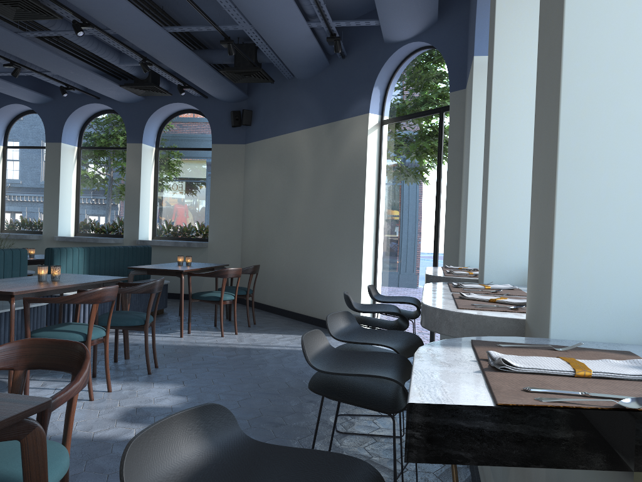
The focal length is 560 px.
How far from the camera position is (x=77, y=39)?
7152mm

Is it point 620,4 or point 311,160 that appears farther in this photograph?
point 311,160

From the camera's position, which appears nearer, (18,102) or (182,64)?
(182,64)

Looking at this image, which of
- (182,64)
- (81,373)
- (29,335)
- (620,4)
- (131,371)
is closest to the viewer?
(620,4)

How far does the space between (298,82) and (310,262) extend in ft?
8.51

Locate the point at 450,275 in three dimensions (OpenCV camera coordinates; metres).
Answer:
(0.77, 0.21, 3.31)

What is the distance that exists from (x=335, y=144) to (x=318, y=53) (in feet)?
3.74

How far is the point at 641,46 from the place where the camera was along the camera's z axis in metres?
1.25

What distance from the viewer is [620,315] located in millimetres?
1257

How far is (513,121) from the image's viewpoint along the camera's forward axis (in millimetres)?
2839

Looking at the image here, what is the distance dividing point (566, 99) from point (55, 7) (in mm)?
6037

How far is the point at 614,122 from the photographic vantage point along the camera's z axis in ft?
4.13

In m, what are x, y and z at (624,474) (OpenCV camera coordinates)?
(0.42, 0.32, 0.77)

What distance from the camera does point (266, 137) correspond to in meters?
8.73

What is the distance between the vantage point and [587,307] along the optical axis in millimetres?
1272

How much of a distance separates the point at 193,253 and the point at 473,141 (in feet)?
20.5

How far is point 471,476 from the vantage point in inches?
113

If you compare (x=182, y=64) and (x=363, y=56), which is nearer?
(x=363, y=56)

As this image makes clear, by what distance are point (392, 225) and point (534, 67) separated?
149 inches

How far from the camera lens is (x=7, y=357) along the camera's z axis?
2.03 meters

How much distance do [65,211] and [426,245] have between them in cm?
721

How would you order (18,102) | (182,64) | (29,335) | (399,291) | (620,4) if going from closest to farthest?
(620,4) < (29,335) < (399,291) < (182,64) < (18,102)

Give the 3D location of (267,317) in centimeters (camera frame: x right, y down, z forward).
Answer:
(-76, 109, 792)
